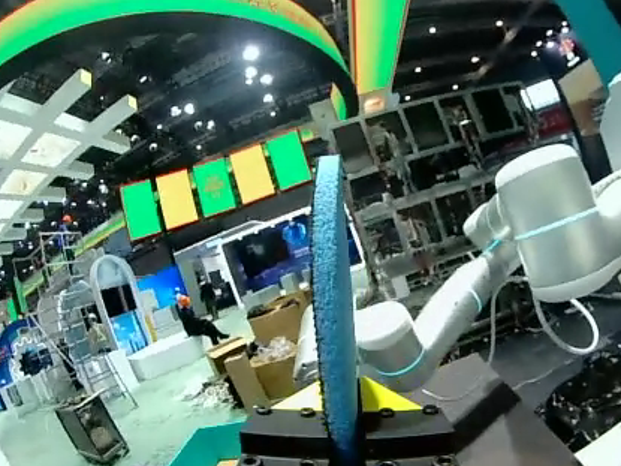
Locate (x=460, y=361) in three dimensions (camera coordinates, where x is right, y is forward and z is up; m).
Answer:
(0.497, 0.919, -0.433)

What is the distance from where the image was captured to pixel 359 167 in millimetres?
2374

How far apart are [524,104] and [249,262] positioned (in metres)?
5.879

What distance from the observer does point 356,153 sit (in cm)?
236.8

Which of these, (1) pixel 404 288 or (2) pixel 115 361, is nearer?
(1) pixel 404 288

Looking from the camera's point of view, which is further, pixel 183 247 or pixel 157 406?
pixel 183 247

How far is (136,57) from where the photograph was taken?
422.3 cm

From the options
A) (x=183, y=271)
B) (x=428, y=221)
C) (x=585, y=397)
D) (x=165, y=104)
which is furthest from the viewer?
(x=183, y=271)

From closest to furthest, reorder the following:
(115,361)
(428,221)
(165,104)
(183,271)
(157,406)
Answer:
(428,221)
(157,406)
(115,361)
(165,104)
(183,271)

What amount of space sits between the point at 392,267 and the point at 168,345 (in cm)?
471.0

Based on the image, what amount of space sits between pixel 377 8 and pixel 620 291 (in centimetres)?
492.8

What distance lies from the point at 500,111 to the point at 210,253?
6.287 m

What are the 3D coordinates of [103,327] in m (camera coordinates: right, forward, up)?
(-4.001, 4.893, -1.622)

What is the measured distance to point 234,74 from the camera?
5475 mm

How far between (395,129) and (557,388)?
6.913ft

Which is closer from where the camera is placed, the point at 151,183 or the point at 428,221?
the point at 428,221

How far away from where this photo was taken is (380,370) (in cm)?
45.7

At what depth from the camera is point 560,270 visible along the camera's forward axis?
26.4 centimetres

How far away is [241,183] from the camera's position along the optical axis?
22.806 feet

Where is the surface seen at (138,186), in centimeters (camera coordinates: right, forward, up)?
(-414.8, 675.2, 117.1)

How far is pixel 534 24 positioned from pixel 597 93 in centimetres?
212.6

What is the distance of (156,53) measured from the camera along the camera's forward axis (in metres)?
4.320

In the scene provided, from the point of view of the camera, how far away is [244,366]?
2760 mm
